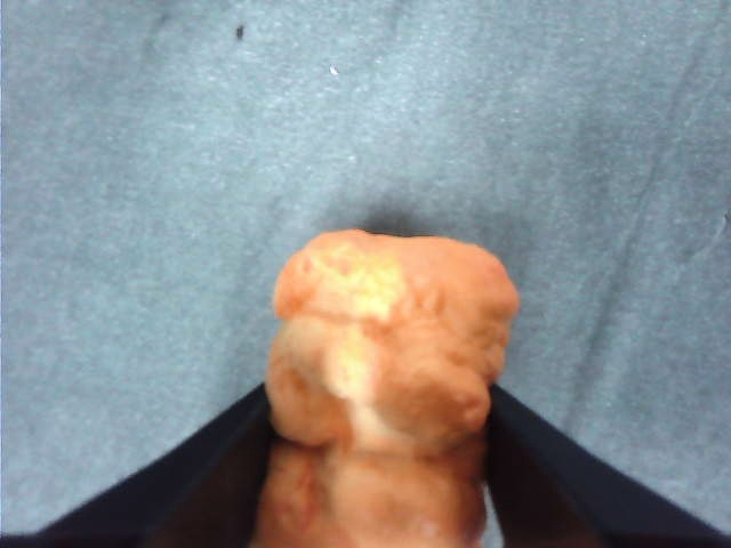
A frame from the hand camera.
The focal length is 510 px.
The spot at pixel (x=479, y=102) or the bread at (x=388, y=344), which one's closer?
the bread at (x=388, y=344)
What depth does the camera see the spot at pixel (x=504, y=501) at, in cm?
approximately 10.2 cm
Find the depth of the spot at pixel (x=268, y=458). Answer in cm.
approximately 11.3 cm
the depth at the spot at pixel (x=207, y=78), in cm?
approximately 15.7 cm
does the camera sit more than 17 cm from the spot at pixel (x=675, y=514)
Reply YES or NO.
NO
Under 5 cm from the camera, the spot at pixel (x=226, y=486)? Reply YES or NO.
NO
